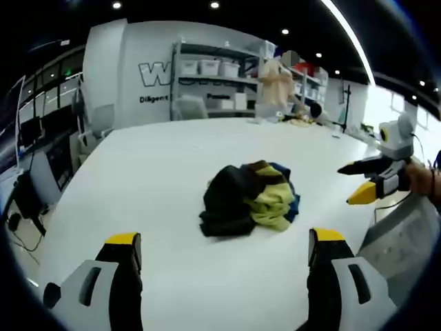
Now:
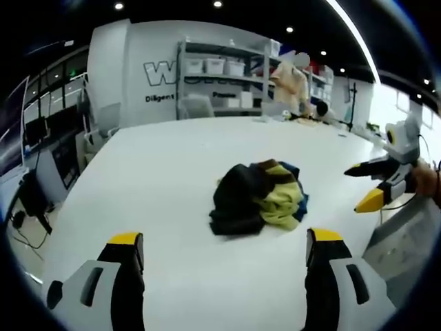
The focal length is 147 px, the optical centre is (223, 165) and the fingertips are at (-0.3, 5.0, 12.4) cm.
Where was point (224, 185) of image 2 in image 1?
[214, 186]
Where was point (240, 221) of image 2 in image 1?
[231, 222]
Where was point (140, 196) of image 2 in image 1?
[133, 198]
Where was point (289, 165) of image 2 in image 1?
[279, 166]
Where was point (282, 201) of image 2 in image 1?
[273, 202]
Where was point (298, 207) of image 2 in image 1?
[289, 208]
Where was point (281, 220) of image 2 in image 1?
[272, 221]
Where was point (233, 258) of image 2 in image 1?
[225, 259]
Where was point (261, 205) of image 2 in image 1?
[251, 206]
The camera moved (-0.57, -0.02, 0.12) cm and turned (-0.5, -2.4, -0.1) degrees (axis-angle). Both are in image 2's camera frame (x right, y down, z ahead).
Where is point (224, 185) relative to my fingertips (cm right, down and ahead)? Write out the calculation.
Same point in image 1: (214, 186)
Lens distortion: small
With the camera's turn undone = (214, 186) rotated by (0.5, 2.4, 0.1) degrees = (220, 185)
Parallax in x = 220 - 224 = -4 px, too small to triangulate
Depth by eye ≈ 24.6 cm
Right of the camera = (x - centre x) × depth / focal length = (224 - 223) × 24.6 / 147 = 0.2 cm
Down from the camera = (y - centre y) × depth / focal length = (185 - 165) × 24.6 / 147 = 3.3 cm
From the fingertips = (right, down, depth) - fingertips = (0.2, 3.3, 24.6) - (-0.3, 5.0, 12.4) = (0.5, -1.7, 12.2) cm
Would the fingertips close on that exact spot? no
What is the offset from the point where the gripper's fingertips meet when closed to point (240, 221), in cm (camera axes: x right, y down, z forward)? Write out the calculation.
Same point in image 1: (231, 222)
Lens distortion: small
With the camera's turn undone = (231, 222) rotated by (0.5, 2.4, 0.1) degrees = (237, 221)
Parallax in x = 237 - 240 = -3 px, too small to triangulate
Depth by eye ≈ 21.6 cm
Right of the camera ≈ 2.7 cm
Down from the camera ≈ 8.8 cm
From the fingertips = (right, down, depth) - fingertips = (2.7, 8.8, 21.6) - (-0.3, 5.0, 12.4) = (3.0, 3.8, 9.2) cm
Would the fingertips close on that exact spot? no
